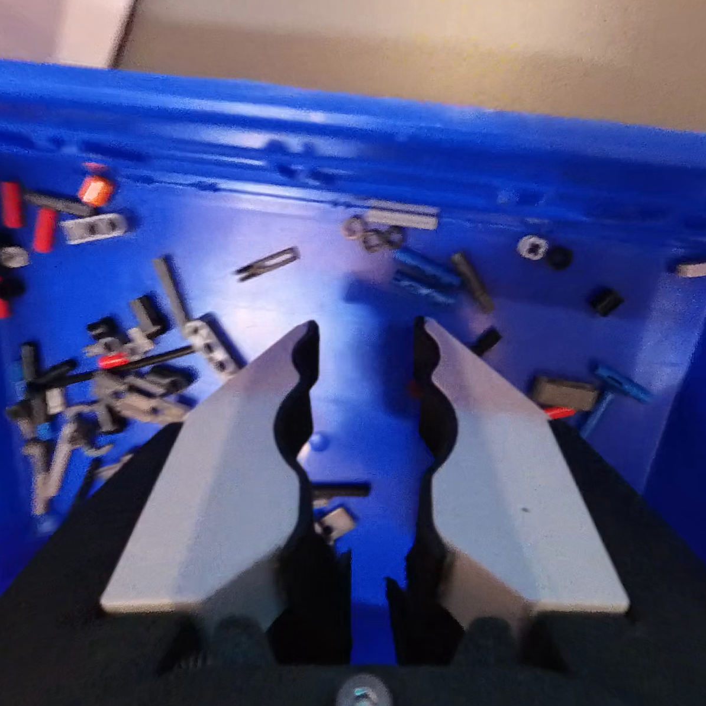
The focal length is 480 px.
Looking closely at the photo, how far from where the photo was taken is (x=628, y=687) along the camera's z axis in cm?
5.1

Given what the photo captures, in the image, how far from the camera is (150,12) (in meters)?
0.158

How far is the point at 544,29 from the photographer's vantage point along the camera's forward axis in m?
0.146

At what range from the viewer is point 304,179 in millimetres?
113

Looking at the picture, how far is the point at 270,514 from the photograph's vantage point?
0.074 m

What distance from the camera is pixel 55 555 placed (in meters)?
0.069

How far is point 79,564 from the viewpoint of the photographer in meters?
0.067

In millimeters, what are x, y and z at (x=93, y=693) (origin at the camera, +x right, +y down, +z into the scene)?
(-29, 38, 53)

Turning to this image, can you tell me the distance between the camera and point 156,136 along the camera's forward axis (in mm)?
85

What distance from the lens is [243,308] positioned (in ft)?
0.585

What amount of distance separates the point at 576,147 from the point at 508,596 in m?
0.059

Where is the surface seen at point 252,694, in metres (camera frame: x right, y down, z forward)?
(-0.010, 0.036, 0.049)

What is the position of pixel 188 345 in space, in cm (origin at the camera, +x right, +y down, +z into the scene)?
(-6.2, -0.2, 18.4)
